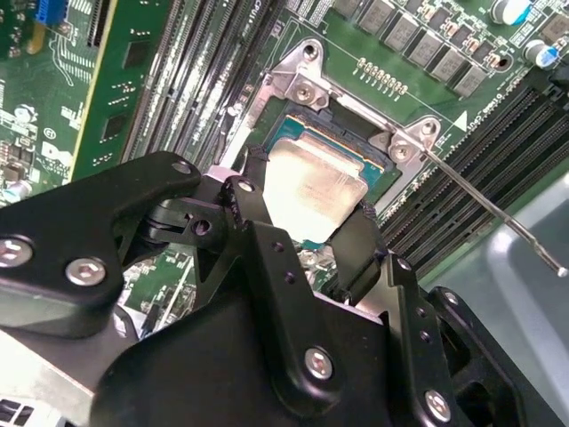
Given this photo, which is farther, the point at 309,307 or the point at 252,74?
the point at 252,74

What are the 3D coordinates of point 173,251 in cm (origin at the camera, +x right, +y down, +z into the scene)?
(-6.0, 2.2, 19.4)

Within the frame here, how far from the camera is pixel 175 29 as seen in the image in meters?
0.125

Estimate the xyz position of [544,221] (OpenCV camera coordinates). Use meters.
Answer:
(0.116, 0.004, 0.154)

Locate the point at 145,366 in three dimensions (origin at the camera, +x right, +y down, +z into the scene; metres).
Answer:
(-0.021, 0.024, 0.055)

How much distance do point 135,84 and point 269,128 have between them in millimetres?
53

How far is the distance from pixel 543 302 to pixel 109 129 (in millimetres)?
180

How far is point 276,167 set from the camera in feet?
0.450

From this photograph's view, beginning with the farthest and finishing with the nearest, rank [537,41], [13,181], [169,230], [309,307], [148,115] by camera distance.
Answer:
[13,181]
[148,115]
[537,41]
[169,230]
[309,307]

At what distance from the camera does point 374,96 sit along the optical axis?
13.6cm

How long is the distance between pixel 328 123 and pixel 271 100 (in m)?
0.024

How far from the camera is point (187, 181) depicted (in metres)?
0.099

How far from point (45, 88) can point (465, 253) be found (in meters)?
0.206

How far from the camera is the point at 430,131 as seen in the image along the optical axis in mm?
142

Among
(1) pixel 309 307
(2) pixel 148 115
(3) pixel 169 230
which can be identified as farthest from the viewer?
(2) pixel 148 115

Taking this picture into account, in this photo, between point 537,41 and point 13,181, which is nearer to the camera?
point 537,41

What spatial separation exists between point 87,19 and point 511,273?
7.89 inches

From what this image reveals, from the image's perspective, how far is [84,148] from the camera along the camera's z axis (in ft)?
0.404

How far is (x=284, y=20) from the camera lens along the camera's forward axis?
0.402 ft

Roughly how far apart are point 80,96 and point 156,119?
0.033 meters

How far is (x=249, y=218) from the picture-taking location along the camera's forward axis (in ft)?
0.316

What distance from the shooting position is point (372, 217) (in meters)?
0.144

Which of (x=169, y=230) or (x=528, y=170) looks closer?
(x=169, y=230)
